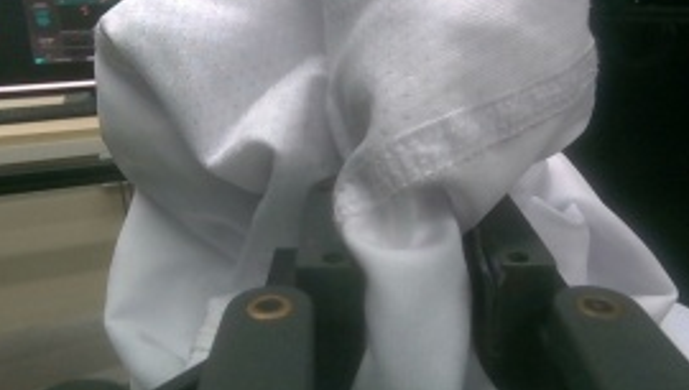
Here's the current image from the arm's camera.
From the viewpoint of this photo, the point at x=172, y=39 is 9.9 cm away.
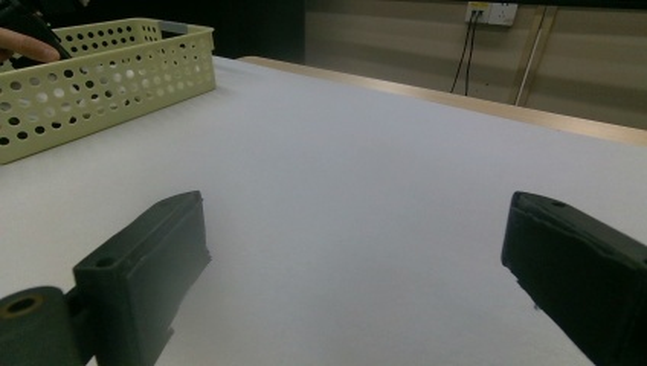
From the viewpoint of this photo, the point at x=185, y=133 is 36.8 cm away.
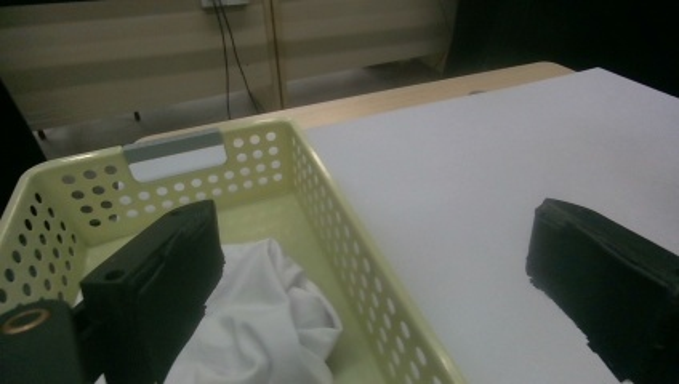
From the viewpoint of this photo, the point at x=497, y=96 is 54.2 cm away.
